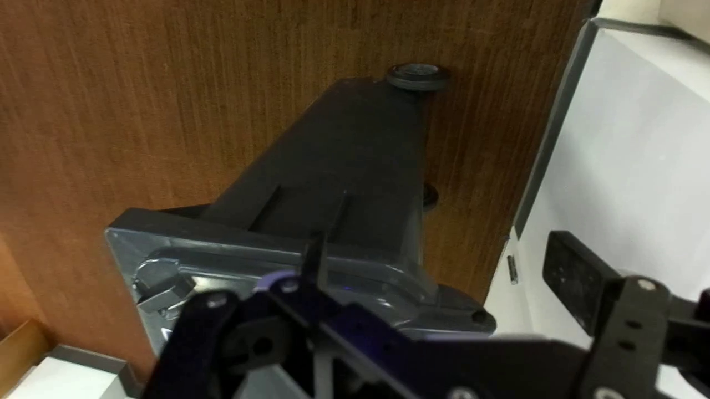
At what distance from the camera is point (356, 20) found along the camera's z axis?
1429 millimetres

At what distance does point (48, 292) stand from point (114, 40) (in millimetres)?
2098

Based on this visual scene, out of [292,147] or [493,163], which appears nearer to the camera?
[292,147]

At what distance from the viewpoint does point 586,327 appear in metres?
0.134

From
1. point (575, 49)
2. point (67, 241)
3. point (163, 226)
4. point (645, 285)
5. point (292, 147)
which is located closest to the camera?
point (645, 285)

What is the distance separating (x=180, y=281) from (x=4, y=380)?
11.224 ft

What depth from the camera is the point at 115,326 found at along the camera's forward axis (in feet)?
9.751

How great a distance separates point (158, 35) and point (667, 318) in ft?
6.512

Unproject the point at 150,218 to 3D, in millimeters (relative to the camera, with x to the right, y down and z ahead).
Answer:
(-294, 25, 574)

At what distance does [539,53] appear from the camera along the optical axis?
1.354 metres

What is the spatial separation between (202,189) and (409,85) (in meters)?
1.262

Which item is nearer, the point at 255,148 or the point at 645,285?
the point at 645,285

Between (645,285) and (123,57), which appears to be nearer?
(645,285)

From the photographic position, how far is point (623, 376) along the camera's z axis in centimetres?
7.4

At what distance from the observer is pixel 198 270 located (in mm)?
537

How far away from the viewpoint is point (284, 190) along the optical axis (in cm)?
74.1

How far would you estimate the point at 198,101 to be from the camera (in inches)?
71.64

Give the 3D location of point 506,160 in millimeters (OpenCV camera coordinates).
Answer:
(565, -156, 1554)

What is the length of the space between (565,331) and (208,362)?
3.454 ft

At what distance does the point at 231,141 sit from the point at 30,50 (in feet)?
3.401

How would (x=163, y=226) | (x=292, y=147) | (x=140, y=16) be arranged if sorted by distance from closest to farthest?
(x=163, y=226) → (x=292, y=147) → (x=140, y=16)

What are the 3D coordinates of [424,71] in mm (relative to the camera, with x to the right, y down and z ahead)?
(231, -453, 1422)

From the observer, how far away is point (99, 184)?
2.280m
